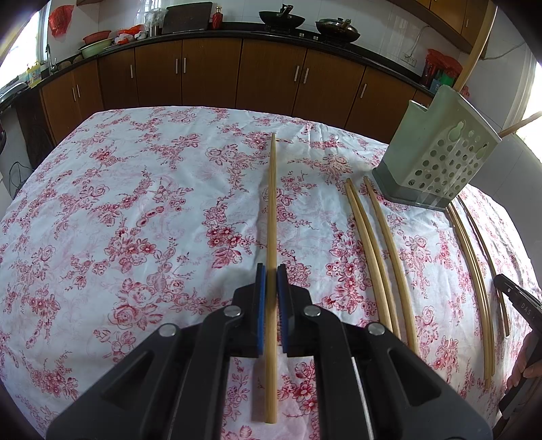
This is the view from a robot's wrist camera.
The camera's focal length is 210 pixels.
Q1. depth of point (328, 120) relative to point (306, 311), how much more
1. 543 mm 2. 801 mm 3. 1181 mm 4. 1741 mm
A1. 3

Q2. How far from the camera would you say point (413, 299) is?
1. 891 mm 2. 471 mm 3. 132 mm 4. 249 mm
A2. 3

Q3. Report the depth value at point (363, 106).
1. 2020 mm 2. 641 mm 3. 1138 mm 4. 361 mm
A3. 3

